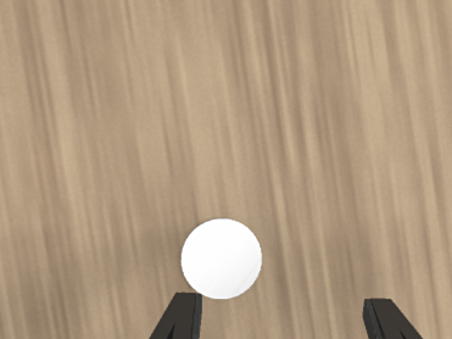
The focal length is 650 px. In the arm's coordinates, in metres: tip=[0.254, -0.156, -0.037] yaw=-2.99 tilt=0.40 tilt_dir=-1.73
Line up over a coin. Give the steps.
Coin: at (221, 259)
Where the gripper would land: (245, 264)
Offset right in the image ≈ -0.008 m
Offset up in the image ≈ 0.001 m
Image right, in the arm's axes = (cos(yaw), sin(yaw)) = (cos(-2.99), sin(-2.99)) = (-0.989, -0.151)
Image up, in the arm's axes = (-sin(yaw), cos(yaw)) = (0.151, -0.989)
Move = offset right · image right + offset up · image up = -0.008 · (-0.989, -0.151) + 0.001 · (0.151, -0.989) = (0.008, 0.000) m
New position = tip + move = (0.254, -0.156) + (0.008, 0.000) = (0.262, -0.156) m
Length of the move = √(0.008² + 0.000²) = 0.008 m
Lined up before moving (within 0.02 m)? 0.008 < 0.02, so yes
